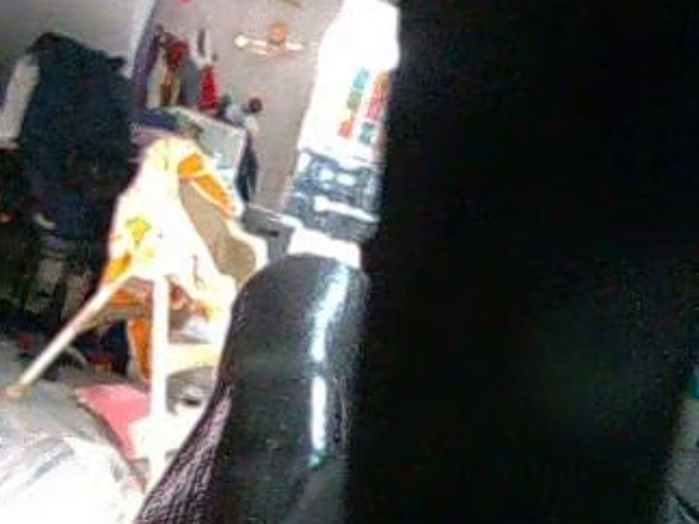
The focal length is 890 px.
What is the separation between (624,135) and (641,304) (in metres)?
0.010

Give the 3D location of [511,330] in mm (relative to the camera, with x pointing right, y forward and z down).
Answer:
(10, 54, 4)

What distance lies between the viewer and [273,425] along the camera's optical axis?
7.3 centimetres

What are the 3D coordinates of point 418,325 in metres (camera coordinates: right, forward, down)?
(0.004, 0.055, 0.004)

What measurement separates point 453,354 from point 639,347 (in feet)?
0.037

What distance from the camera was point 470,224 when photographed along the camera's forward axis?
0.053 meters

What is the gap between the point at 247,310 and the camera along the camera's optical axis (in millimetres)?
93

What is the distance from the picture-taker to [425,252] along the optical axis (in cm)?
5.4

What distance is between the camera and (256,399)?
78 millimetres

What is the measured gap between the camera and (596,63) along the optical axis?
5.1cm

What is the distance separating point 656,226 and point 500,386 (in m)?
0.013

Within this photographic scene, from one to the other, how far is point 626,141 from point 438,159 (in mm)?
11

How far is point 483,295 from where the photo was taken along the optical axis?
0.054 m

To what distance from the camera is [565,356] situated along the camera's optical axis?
2.11 inches

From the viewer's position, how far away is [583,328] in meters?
0.053

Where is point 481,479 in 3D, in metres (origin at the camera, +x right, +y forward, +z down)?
(0.008, 0.055, 0.014)
